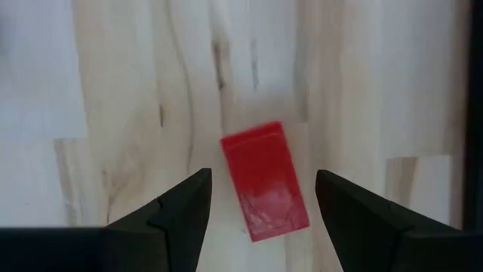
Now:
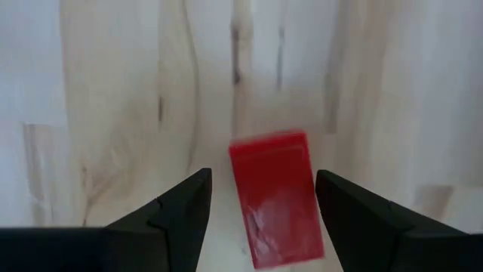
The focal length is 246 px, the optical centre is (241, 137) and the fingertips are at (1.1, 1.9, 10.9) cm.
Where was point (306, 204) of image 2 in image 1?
[288, 180]
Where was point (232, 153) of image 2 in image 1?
[222, 144]
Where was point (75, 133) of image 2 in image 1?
[95, 143]
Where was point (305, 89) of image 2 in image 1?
[279, 89]
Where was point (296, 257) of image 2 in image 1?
[284, 226]
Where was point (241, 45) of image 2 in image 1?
[222, 56]
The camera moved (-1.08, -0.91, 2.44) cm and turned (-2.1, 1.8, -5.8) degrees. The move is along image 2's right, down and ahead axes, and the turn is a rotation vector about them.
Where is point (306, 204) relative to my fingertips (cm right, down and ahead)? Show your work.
Same point in image 1: (288, 180)
Lens distortion: small
With the camera's turn undone = (288, 180) rotated by (2.1, -1.8, 5.8) degrees = (276, 175)
Parallax in x = 276 − 306 = -30 px
Pixels from centre = 276 − 241 = 35 px
Depth = (focal length × move right − pixels from centre × move ahead) / parallax = (246 × (-1.08) − 35 × 2.44) / (-30) = (-265.68 − 85.4) / (-30) = -351.08 / (-30) = 11.7 cm
Right of the camera = (x − centre x) × depth / focal length = (306 − 241) × 11.7 / 246 = 3.1 cm
Down from the camera = (y − centre y) × depth / focal length = (204 − 137) × 11.7 / 246 = 3.2 cm
Offset = (right, down, depth) − fingertips = (3.1, 3.2, 11.7) − (1.1, 1.9, 10.9) = (2.0, 1.3, 0.8) cm
If I closed now, would that point be between the fingertips? maybe
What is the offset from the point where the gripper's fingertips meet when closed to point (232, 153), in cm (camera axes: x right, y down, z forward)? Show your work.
Same point in image 1: (222, 144)
Lens distortion: small
With the camera's turn undone = (222, 144) rotated by (2.1, -1.8, 5.8) degrees = (214, 133)
Parallax in y = 133 − 153 = -20 px
Pixels from centre = 133 − 137 = -4 px
Depth = (focal length × move down − pixels from centre × move ahead) / parallax = (246 × (-0.91) − (-4) × 2.44) / (-20) = (-223.86 − (-9.76)) / (-20) = -214.1 / (-20) = 10.7 cm
Right of the camera = (x − centre x) × depth / focal length = (232 − 241) × 10.7 / 246 = -0.4 cm
Down from the camera = (y − centre y) × depth / focal length = (153 − 137) × 10.7 / 246 = 0.7 cm
Offset = (right, down, depth) − fingertips = (-0.4, 0.7, 10.7) − (1.1, 1.9, 10.9) = (-1.5, -1.2, -0.2) cm
If I closed now, would that point be between the fingertips? maybe
